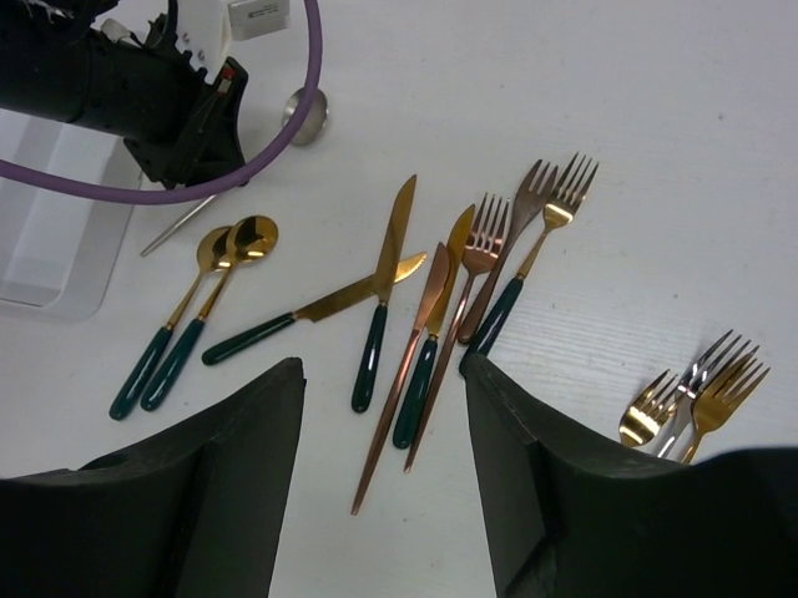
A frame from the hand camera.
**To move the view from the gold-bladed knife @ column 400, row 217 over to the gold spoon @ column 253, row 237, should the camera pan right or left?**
left

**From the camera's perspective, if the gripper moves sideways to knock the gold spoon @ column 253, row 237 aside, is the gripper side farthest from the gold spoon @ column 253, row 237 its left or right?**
right

